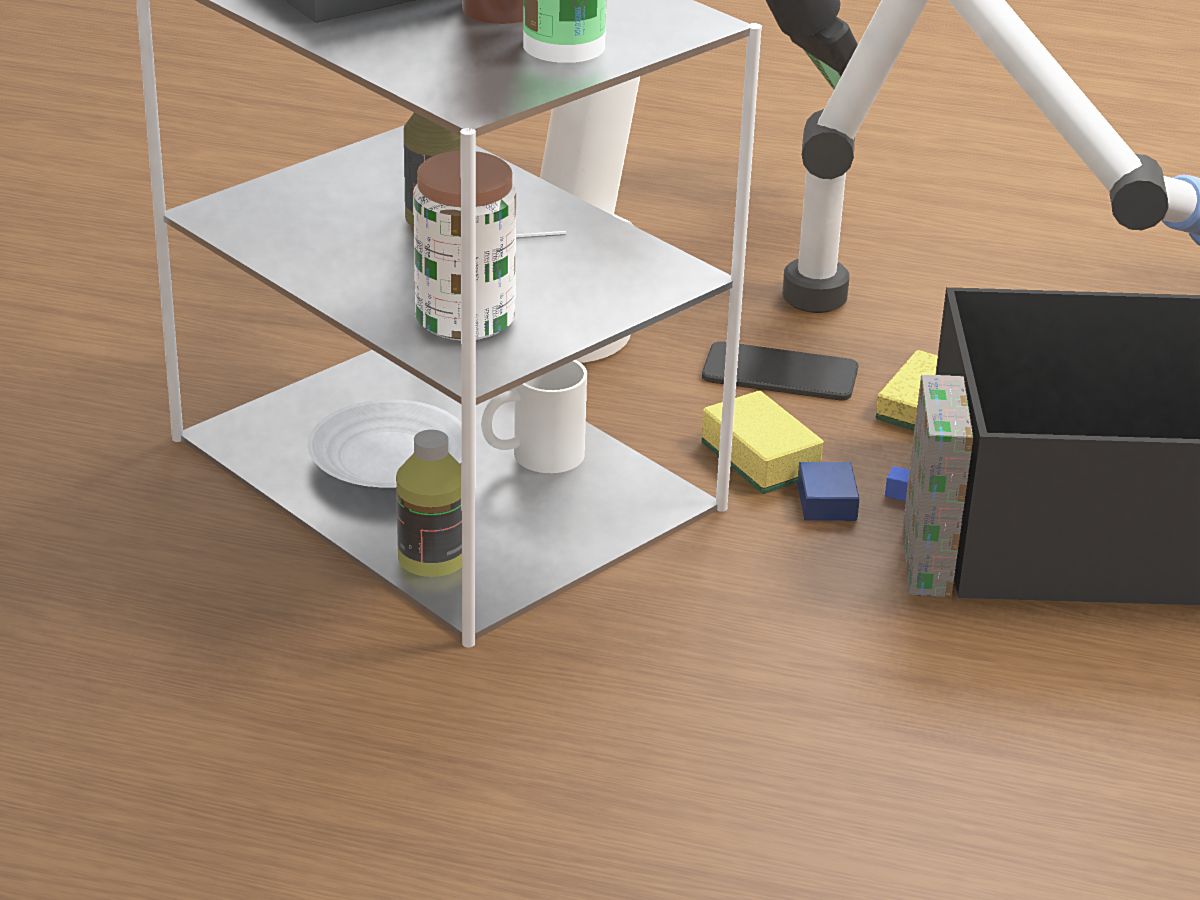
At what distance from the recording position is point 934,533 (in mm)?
2065

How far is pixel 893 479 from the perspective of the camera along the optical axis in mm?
2219

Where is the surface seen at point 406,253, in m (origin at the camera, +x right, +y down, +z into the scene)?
(-0.171, -0.174, 2.097)

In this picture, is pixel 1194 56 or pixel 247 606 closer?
pixel 247 606

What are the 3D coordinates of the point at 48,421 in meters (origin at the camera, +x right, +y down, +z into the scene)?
(-0.535, -0.028, 2.300)

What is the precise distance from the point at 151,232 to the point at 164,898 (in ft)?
3.476

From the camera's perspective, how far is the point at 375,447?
2258 mm

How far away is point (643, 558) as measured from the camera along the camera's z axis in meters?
2.138

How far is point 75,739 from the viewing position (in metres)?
1.905

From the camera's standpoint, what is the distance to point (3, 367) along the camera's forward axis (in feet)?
7.812

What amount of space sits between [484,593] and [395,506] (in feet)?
0.517

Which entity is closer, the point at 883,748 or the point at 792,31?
the point at 883,748

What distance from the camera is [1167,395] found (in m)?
2.281

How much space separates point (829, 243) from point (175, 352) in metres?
0.704

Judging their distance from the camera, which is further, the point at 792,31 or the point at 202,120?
the point at 202,120

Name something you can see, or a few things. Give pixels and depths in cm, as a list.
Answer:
- block (828,491): 218.9 cm
- box (937,485): 203.8 cm

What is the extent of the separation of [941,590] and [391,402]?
56.9 cm

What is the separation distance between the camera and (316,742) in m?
1.911
